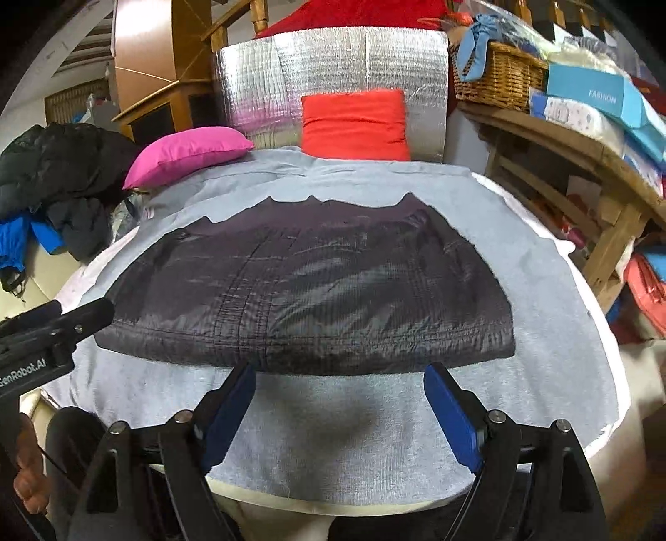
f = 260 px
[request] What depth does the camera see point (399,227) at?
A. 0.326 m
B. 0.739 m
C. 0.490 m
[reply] A
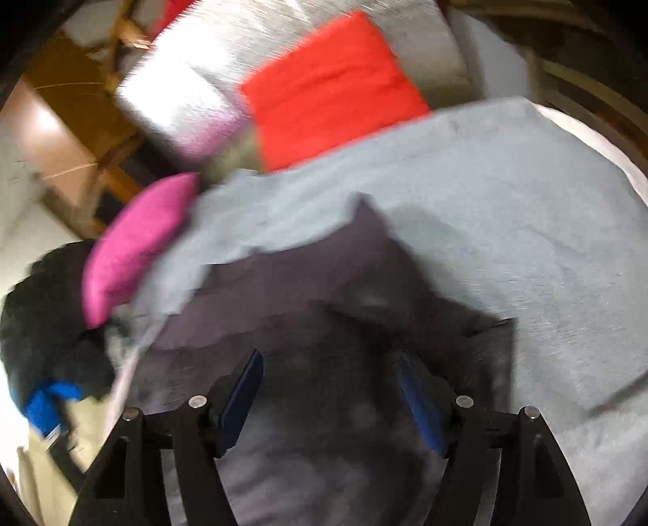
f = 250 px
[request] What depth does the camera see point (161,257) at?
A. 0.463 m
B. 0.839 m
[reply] A
